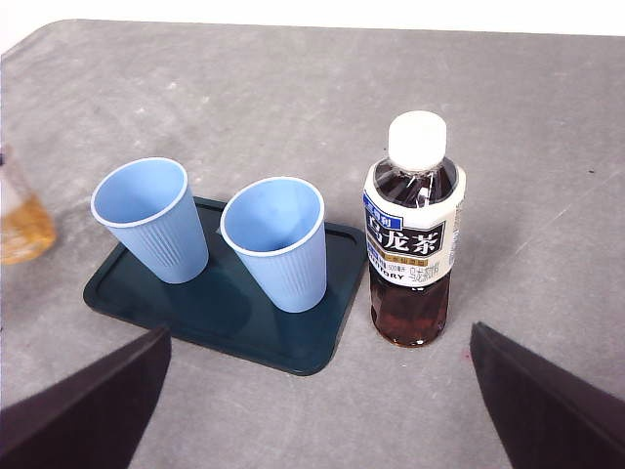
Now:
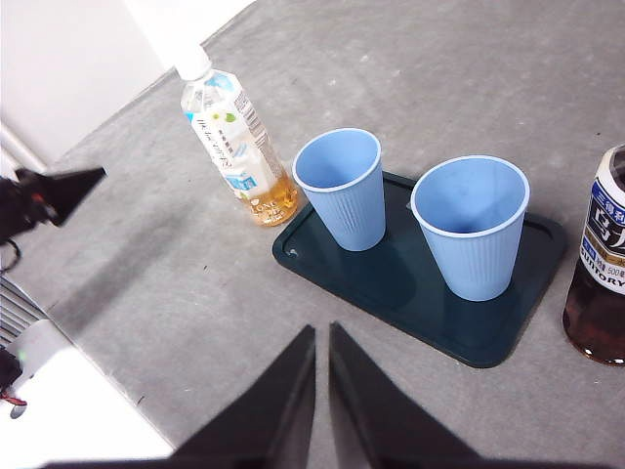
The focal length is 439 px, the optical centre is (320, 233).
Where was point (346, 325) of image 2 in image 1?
[175, 363]
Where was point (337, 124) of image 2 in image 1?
[148, 153]
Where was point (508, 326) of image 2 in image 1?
[328, 330]
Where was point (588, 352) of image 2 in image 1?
[394, 340]
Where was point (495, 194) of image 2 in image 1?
[300, 211]
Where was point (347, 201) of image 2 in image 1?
[157, 234]
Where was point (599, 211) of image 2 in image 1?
[371, 218]
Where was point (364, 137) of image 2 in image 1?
[169, 166]
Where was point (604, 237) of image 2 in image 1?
[379, 240]
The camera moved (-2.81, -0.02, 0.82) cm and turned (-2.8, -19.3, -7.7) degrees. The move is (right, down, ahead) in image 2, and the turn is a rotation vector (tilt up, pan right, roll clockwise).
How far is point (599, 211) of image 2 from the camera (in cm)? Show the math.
In image 1: (371, 218)
Lens distortion: small
With the camera's turn undone = (371, 218) rotated by (2.8, 19.3, 7.7) degrees = (537, 212)
Parallax in x = 537 - 599 = -62 px
Pixels from centre = 537 - 320 = 217 px
Depth = (focal length · move right - pixels from centre · move ahead) / parallax = (439 · (-2.81) - 217 · 0.82) / (-62) = (-1233.59 - 177.94) / (-62) = -1411.53 / (-62) = 22.8 cm
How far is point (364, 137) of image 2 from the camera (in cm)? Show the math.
In image 1: (169, 166)
Lens distortion: small
With the camera's turn undone = (169, 166) rotated by (2.8, 19.3, 7.7) degrees = (333, 139)
Parallax in x = 333 - 364 = -31 px
Pixels from centre = 333 - 320 = 13 px
Depth = (focal length · move right - pixels from centre · move ahead) / parallax = (439 · (-2.81) - 13 · 0.82) / (-31) = (-1233.59 - 10.66) / (-31) = -1244.25 / (-31) = 40.1 cm
